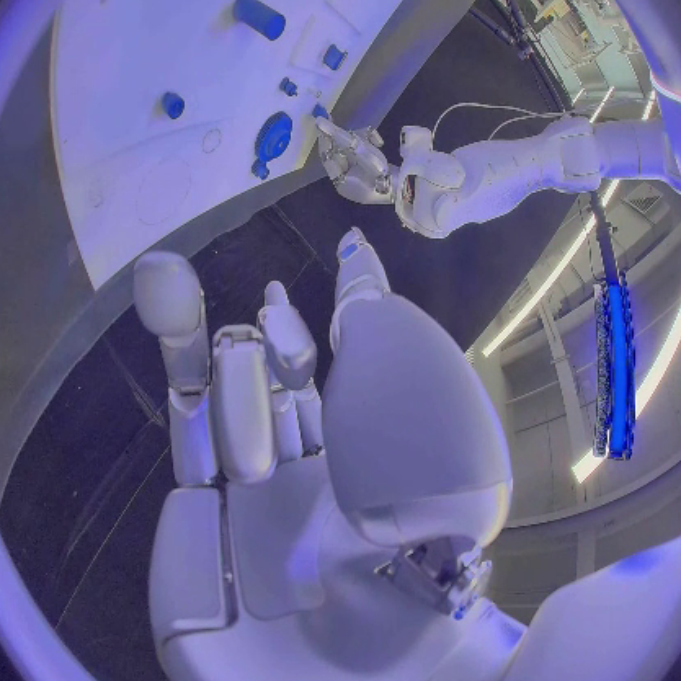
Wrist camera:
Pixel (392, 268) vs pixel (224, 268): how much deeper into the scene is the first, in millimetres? around 371 millimetres
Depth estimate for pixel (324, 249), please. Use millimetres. around 982 millimetres
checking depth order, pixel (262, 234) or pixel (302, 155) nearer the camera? pixel (302, 155)
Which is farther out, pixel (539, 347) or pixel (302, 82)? pixel (539, 347)
